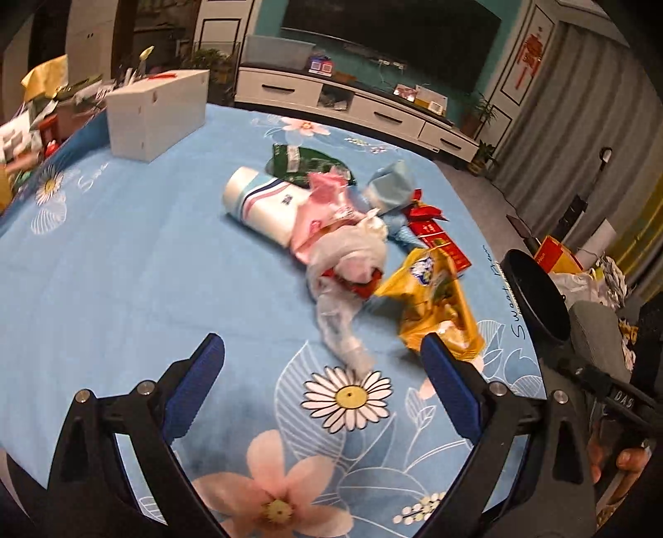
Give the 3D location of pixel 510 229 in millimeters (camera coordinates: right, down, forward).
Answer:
(1486, -290, 1587)

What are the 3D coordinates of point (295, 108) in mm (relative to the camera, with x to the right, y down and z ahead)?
(-185, -1122, 1564)

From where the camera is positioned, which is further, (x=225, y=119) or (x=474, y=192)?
(x=474, y=192)

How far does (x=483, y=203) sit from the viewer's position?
1.686 metres

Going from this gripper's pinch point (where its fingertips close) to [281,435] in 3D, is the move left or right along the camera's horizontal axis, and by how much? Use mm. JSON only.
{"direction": "left", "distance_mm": 27}

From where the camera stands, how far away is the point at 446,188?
1.608 feet

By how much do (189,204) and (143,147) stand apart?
0.501ft

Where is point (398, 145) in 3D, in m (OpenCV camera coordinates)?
(0.632, -0.980, 1.849)

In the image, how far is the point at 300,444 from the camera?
146mm

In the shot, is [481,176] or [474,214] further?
[481,176]

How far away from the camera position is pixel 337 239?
0.660 ft

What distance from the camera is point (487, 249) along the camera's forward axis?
1.243ft

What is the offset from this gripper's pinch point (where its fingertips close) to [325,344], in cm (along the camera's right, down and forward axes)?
(0.3, 3.0, 7.2)

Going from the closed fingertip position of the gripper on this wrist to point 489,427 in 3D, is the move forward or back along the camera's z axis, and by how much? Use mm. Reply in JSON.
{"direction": "back", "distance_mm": 82}

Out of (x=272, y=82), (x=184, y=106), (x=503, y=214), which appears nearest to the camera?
(x=184, y=106)

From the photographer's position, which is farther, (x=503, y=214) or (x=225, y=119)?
(x=503, y=214)

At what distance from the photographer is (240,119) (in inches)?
17.88

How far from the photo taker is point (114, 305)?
0.543 ft

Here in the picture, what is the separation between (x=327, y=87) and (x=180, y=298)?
186.1 cm

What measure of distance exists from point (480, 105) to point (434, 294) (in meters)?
2.481

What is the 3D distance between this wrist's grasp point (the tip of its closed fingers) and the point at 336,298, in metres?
0.072

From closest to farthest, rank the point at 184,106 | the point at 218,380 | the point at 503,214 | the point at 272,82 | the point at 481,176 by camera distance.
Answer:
the point at 218,380 < the point at 184,106 < the point at 272,82 < the point at 503,214 < the point at 481,176

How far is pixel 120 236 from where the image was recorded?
0.686ft

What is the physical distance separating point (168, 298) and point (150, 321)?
0.027m

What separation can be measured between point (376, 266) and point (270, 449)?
16.0 centimetres

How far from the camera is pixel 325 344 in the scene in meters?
0.204

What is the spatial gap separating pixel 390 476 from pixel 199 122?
0.579 metres
